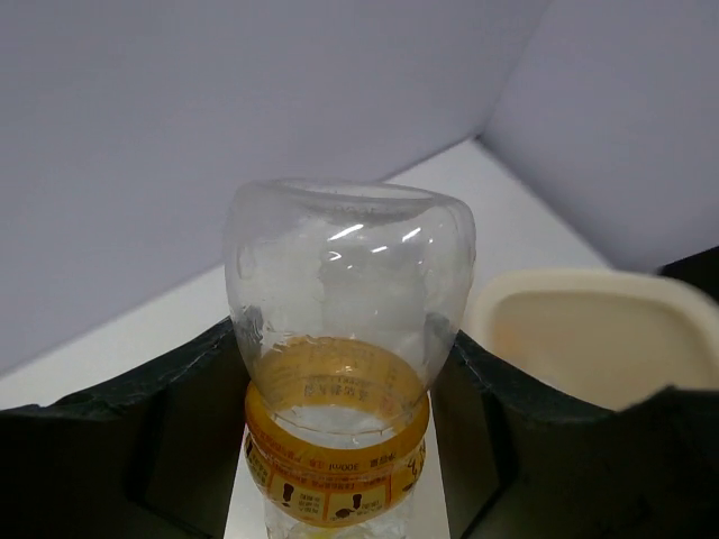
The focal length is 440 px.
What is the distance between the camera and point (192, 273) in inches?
21.36

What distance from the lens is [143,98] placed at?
1.078 feet

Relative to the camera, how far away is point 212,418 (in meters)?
0.105

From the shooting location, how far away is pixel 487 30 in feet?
1.848

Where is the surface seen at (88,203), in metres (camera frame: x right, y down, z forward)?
(-0.227, -0.059, 0.366)

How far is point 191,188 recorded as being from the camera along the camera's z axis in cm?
43.1

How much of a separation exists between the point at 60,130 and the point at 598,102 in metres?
0.661

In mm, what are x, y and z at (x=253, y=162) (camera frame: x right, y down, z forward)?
(-111, -116, 461)

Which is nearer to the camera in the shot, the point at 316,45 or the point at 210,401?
the point at 210,401

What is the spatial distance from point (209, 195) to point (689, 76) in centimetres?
59.1

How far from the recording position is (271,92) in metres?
0.406

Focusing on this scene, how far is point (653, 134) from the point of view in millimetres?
597

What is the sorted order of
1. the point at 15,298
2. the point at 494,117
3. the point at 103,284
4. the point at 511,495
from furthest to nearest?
the point at 494,117 > the point at 103,284 > the point at 15,298 > the point at 511,495

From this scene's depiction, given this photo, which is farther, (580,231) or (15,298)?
(580,231)

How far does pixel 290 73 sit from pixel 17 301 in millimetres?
323

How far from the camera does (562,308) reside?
1.153ft

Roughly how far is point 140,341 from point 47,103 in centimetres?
29.8
